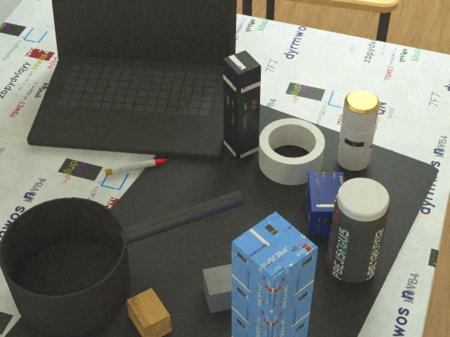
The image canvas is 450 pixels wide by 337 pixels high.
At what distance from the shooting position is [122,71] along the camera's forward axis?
145.9 centimetres

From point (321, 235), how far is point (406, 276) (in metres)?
0.138

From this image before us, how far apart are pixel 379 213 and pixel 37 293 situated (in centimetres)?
48.9

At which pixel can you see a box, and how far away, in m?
(321,200), 1.185 m

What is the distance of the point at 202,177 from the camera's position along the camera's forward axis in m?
1.295

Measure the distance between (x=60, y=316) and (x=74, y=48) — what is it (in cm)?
58.4

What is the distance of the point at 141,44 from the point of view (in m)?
1.448

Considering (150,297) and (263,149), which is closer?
(150,297)

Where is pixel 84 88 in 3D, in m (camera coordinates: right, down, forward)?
(-0.248, -0.141, 1.426)

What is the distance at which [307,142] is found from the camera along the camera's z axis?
4.332ft

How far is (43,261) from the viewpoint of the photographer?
117.7 centimetres

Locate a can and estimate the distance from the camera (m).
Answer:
(357, 130), 1.230 m

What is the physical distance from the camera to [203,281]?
44.49 inches

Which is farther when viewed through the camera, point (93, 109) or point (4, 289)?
point (93, 109)

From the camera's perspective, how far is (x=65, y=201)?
3.745 ft

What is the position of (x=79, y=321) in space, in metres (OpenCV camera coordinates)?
(-0.194, 0.205, 1.075)

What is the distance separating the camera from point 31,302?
1.046 metres

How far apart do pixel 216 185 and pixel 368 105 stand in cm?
26.9

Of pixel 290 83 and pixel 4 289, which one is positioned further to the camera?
pixel 290 83
